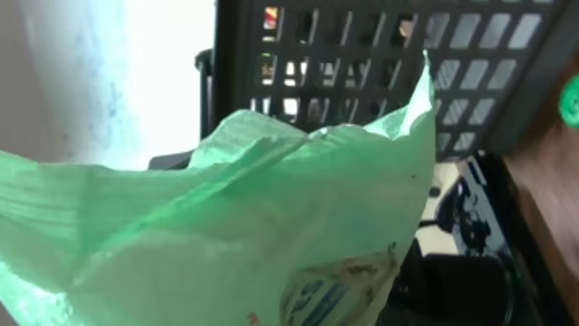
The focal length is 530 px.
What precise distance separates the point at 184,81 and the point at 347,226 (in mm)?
2494

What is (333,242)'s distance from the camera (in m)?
0.087

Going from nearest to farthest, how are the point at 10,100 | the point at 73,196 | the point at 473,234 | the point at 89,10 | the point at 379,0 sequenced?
1. the point at 73,196
2. the point at 379,0
3. the point at 473,234
4. the point at 89,10
5. the point at 10,100

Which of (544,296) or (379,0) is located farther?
(544,296)

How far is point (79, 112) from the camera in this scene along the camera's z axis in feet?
8.307

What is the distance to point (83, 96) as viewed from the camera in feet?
8.154

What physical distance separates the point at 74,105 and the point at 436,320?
2455mm

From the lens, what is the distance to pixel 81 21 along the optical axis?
226.8cm

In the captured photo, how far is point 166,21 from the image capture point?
91.11 inches

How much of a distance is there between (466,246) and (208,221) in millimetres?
462

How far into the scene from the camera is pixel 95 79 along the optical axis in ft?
8.006

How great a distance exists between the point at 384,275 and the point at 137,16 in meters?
2.380

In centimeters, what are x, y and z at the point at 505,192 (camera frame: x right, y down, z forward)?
(18.8, 2.7, 47.7)

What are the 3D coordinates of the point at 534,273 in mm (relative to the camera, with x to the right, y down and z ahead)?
(187, 86, 414)

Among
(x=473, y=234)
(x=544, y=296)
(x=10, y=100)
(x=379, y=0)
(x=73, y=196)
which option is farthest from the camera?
(x=10, y=100)

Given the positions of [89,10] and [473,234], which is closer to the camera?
[473,234]

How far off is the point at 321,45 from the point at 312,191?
0.299m

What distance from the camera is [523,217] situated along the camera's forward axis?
1.507 feet

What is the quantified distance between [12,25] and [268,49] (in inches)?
89.73

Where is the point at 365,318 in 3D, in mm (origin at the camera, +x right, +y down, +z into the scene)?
(14, 30, 99)

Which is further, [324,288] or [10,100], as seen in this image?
[10,100]

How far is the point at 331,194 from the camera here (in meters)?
0.089

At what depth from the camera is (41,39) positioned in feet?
7.510
